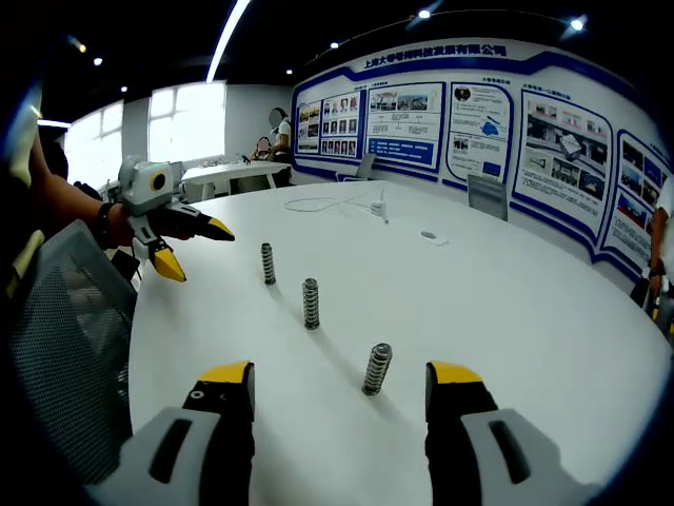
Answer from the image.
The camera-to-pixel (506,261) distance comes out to 411 mm.
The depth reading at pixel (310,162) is 4005 mm.
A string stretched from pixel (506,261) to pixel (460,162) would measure 1915 mm.
